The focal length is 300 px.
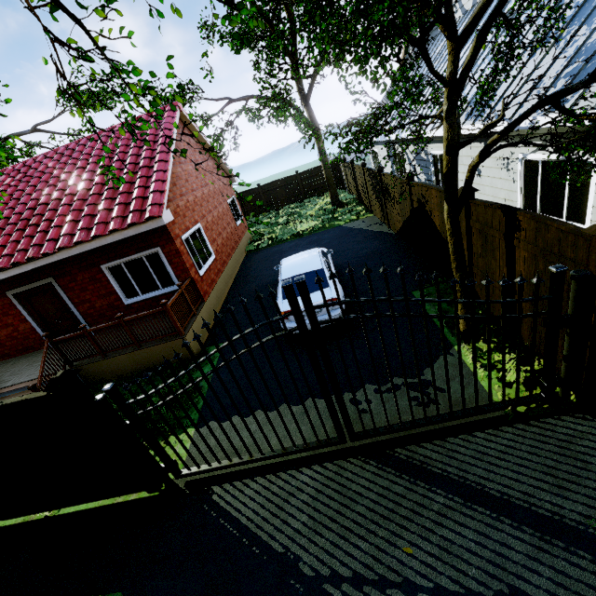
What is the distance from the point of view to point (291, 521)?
4.04m

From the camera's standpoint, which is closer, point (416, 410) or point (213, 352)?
point (213, 352)

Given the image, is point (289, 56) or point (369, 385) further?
point (289, 56)

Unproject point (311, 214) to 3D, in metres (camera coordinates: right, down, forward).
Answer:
(0.85, -5.24, 18.75)

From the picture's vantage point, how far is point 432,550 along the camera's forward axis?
11.0ft

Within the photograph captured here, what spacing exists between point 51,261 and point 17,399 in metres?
5.80

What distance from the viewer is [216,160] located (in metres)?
15.5

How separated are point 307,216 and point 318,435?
16.1 metres

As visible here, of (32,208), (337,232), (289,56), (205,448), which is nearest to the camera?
(205,448)

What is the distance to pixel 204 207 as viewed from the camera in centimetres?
1203

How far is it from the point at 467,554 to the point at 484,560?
0.51 feet

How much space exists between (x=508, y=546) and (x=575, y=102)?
6.28 meters

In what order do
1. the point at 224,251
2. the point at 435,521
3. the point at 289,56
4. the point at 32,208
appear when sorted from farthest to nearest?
the point at 289,56
the point at 224,251
the point at 32,208
the point at 435,521

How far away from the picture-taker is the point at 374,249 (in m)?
11.2

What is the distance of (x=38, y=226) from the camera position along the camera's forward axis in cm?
919

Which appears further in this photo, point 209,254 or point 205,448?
point 209,254

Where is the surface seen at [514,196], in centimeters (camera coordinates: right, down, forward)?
(529, -247, 728)

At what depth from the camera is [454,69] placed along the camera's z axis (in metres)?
4.40

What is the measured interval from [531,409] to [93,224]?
35.1 ft

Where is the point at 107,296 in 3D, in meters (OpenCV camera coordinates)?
(-6.14, -0.05, 9.61)

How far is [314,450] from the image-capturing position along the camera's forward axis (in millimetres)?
4754

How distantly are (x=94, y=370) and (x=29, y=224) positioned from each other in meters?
5.01

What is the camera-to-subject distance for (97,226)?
8.16 meters
